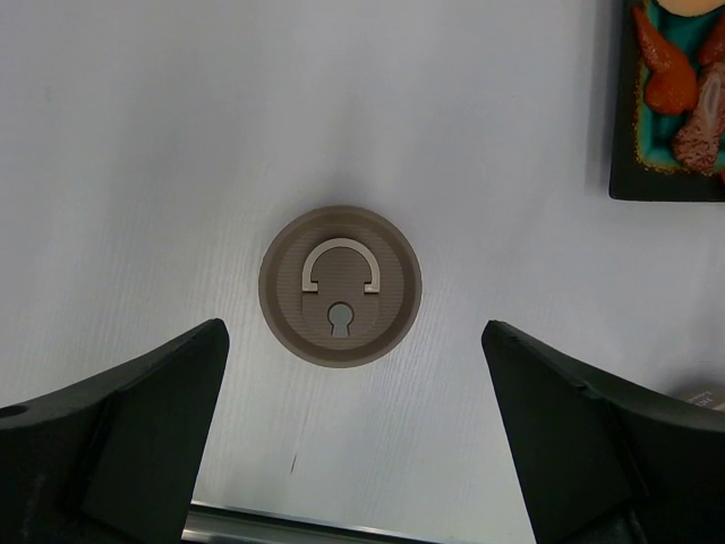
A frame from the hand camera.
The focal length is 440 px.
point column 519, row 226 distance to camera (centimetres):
33.5
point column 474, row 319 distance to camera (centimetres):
33.8
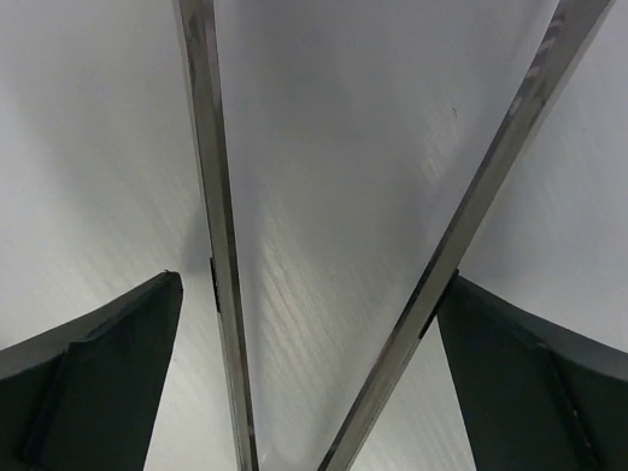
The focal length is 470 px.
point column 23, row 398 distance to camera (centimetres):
7.1
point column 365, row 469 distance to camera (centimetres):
18.4
